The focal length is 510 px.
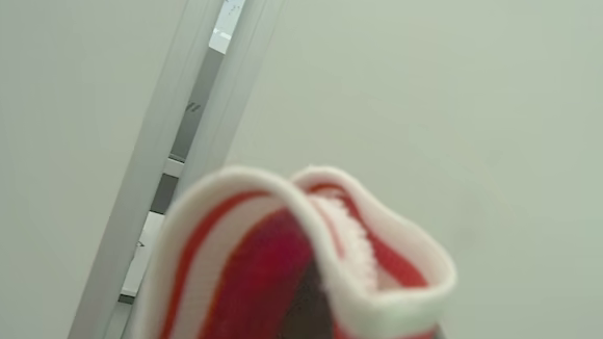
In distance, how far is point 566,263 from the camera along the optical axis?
74.2 centimetres

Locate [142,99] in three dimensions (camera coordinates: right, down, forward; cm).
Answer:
(-15.3, -6.7, 51.9)

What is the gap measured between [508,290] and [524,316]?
0.057m

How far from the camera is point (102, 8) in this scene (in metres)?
0.499

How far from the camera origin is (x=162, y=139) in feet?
1.732

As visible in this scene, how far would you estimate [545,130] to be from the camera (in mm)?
703

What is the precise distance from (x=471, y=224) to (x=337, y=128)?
23.7 centimetres

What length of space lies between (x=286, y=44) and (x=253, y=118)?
3.33 inches

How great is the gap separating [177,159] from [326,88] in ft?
0.586

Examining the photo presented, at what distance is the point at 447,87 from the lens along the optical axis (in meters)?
0.634

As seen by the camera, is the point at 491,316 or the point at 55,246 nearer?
the point at 55,246

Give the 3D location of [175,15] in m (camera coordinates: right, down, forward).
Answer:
(-0.121, -0.148, 0.523)

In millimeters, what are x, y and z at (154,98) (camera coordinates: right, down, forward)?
(-143, -69, 522)

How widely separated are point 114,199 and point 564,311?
668mm

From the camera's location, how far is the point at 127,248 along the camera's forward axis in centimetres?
52.5

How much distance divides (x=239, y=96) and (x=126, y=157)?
0.420 ft

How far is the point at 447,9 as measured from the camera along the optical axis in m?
0.622

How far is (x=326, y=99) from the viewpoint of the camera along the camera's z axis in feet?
1.895

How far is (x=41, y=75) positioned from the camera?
48.6cm

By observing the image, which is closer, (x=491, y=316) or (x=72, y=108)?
(x=72, y=108)
